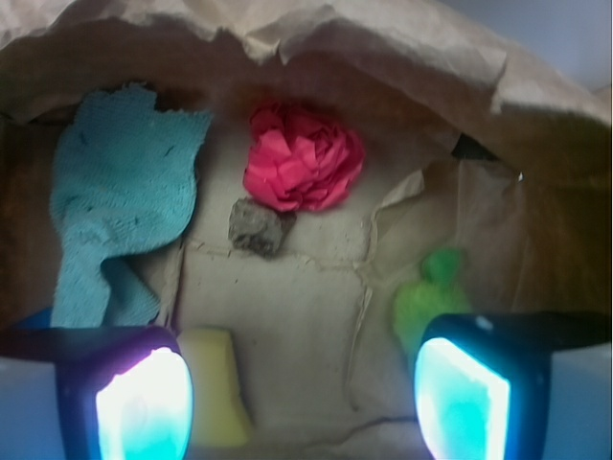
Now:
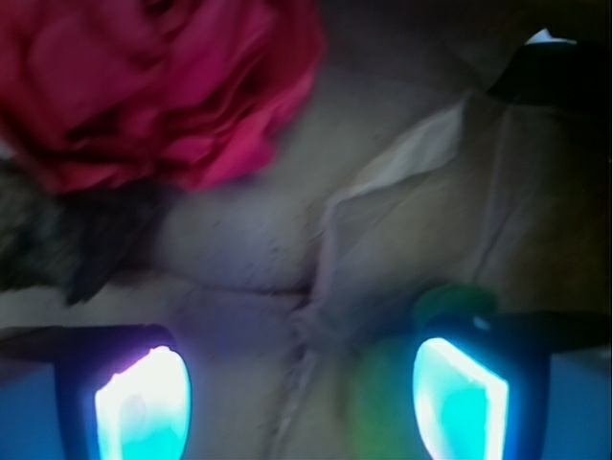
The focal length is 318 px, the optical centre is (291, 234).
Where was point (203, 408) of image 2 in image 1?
[315, 323]
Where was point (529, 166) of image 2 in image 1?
[477, 189]
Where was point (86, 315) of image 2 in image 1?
[260, 273]
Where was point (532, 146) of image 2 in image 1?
[477, 178]
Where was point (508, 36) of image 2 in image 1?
[456, 127]
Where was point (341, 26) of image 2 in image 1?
[373, 133]
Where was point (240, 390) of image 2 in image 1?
[333, 314]
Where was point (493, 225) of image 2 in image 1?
[461, 221]
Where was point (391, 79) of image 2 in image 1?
[399, 154]
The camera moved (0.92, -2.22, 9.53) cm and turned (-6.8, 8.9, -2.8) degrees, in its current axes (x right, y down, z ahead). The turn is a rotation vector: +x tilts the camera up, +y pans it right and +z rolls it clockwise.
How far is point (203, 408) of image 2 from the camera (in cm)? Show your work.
Match in image 1: (315, 323)
Lens distortion: small
With the camera's turn undone = (315, 323) rotated by (6.8, -8.9, 2.8) degrees = (262, 283)
Shift in y = 283 - 408 = -125 px
Pixels from centre = 283 - 234 = 49 px
Depth = (focal length * move down - pixels from centre * move ahead) / shift = (318 * (-2.22) - 49 * 9.53) / (-125) = (-705.96 - 466.97) / (-125) = -1172.93 / (-125) = 9.4 cm
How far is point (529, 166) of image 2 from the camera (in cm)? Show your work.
Match in image 1: (477, 189)
Lens distortion: too large to triangulate
Depth ≈ 8.6 cm
